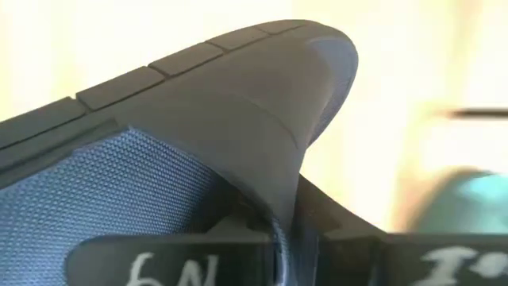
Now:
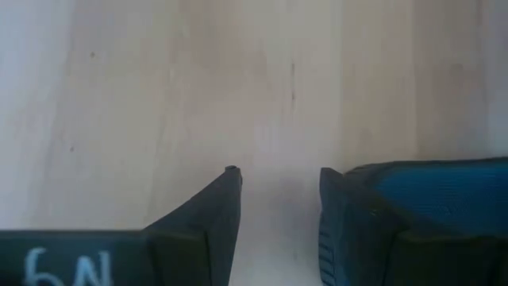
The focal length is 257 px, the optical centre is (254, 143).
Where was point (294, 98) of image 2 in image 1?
out of view
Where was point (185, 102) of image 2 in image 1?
out of view
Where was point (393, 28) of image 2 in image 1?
out of view
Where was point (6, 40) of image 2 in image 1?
out of view
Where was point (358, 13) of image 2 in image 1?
out of view
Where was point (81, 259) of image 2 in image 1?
on the gripper
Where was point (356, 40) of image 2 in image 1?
out of view
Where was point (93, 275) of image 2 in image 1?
on the gripper
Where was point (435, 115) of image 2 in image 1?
out of view
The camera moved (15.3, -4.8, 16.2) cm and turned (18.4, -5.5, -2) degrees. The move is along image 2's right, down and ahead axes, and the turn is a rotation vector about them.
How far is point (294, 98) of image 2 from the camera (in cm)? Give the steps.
Match in image 1: out of view, so can't triangulate
Estimated depth ≈ 13.9 cm
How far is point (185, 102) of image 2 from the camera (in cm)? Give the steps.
Match in image 1: out of view, so can't triangulate
Estimated depth ≈ 13.1 cm
